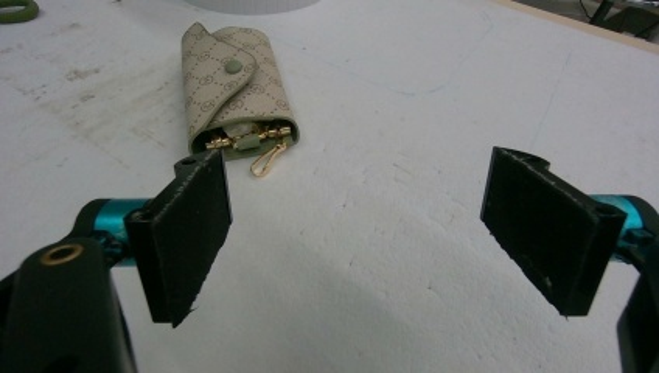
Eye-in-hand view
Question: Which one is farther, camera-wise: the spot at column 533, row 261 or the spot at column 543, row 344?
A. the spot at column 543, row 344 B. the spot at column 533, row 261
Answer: A. the spot at column 543, row 344

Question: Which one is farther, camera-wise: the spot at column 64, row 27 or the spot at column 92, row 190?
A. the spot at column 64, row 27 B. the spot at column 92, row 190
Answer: A. the spot at column 64, row 27

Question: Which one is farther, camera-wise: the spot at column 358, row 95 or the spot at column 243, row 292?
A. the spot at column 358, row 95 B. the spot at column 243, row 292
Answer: A. the spot at column 358, row 95

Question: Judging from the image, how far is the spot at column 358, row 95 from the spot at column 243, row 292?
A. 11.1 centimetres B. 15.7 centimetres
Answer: B. 15.7 centimetres

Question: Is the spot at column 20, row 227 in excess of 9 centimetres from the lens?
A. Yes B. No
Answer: A. Yes

